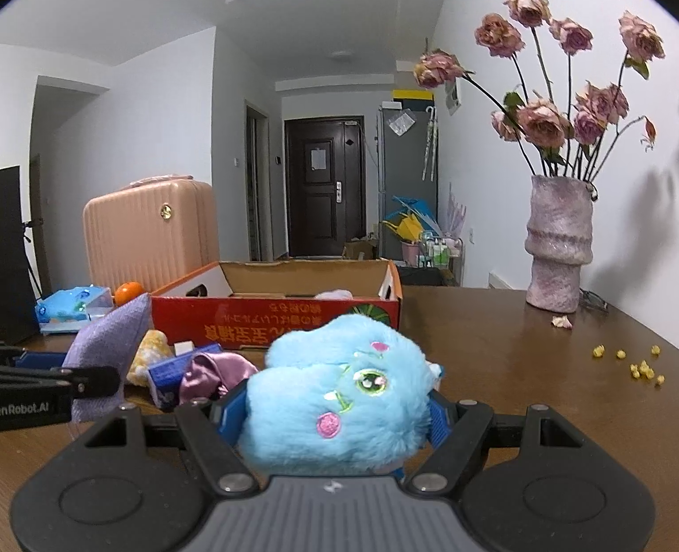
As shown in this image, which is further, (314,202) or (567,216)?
(314,202)

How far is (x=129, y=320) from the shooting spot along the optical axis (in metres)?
0.171

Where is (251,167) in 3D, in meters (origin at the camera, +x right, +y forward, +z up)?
(-1.045, 3.746, 1.317)

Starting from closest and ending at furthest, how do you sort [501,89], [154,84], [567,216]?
[567,216]
[501,89]
[154,84]

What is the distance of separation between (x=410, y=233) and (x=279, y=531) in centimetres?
270.8

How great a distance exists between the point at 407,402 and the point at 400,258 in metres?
3.046

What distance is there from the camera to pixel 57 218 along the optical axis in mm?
2891

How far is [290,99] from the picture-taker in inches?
174.83

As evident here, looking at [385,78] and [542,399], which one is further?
[385,78]

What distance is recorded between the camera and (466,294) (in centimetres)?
61.2

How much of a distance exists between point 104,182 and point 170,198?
3.200m

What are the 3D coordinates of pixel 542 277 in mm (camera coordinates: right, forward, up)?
(365, 516, 5)

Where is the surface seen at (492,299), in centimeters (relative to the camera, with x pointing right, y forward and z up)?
(29.3, 58.5, -4.1)

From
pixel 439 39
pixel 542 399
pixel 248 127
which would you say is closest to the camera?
pixel 542 399

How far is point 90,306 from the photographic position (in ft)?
1.473

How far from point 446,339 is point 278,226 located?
4379 millimetres

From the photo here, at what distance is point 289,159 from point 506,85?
4020 millimetres

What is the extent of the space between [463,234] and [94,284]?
6.497 feet

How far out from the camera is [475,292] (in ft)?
2.061

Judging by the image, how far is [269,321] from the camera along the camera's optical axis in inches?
14.74

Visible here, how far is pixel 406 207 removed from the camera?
2665 mm

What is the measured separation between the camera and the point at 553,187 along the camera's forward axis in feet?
1.513

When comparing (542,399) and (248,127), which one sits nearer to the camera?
(542,399)
